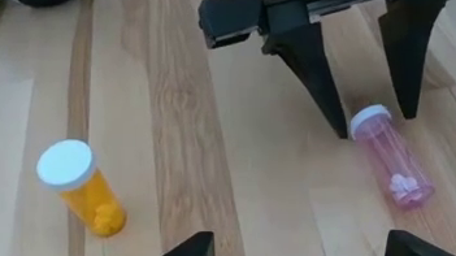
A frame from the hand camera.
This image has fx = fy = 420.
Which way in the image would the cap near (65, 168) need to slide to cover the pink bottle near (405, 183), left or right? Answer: right
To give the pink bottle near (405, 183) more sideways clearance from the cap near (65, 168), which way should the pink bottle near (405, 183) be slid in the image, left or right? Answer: right
